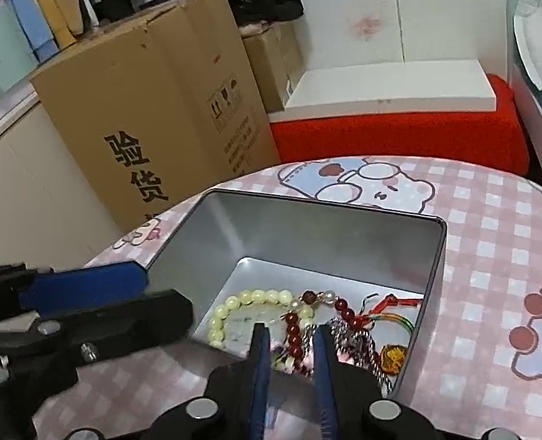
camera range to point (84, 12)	963 mm
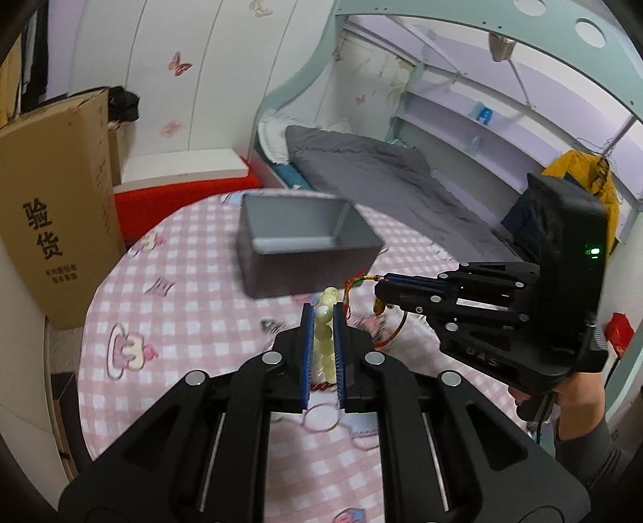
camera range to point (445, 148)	1582 mm
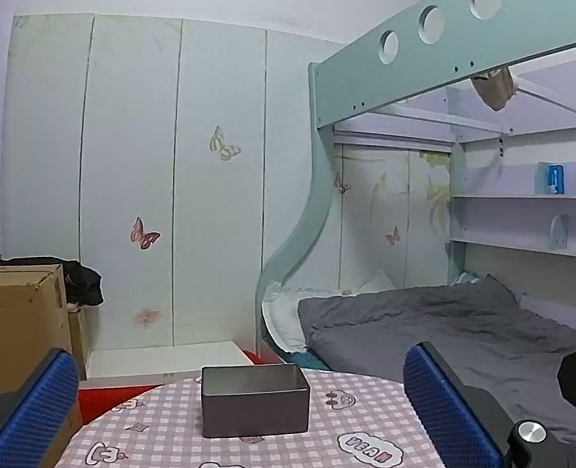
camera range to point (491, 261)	2039 mm
